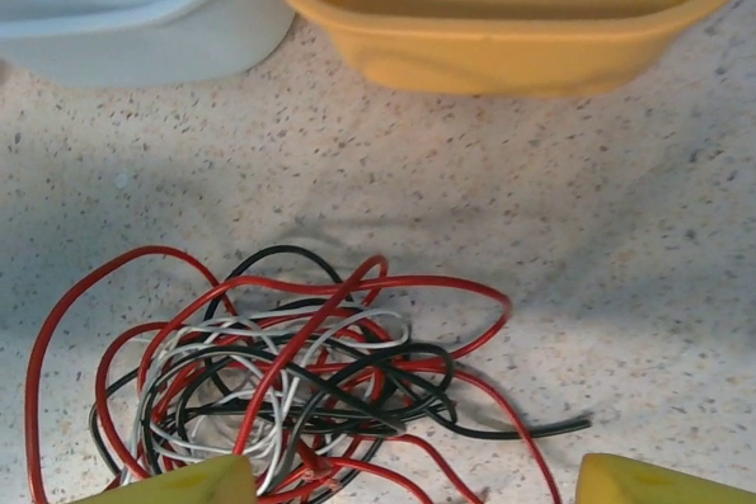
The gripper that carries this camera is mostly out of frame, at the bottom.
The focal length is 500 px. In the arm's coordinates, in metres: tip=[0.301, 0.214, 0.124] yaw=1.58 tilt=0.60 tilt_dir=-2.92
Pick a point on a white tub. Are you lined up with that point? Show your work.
White tub: at (80, 36)
Going straight down, the gripper lands at: (453, 416)
Error right in the picture: about -0.124 m
Error up in the picture: about 0.137 m
Picture right, in the arm's axes = (cos(yaw), sin(yaw)) = (cos(1.58), sin(1.58)) = (-0.009, 1.000)
Picture up, in the arm's axes = (-sin(yaw), cos(yaw)) = (-1.000, -0.009)
Move = error right * picture right + error up * picture up = -0.124 * (-0.009, 1.000) + 0.137 * (-1.000, -0.009) = (-0.136, -0.125) m
New position = tip + move = (0.301, 0.214) + (-0.136, -0.125) = (0.165, 0.089) m
Length of the move = sqrt((-0.136)^2 + (-0.125)^2) = 0.185 m
Lined up (within 0.02 m)? 0.185 >= 0.02, so no
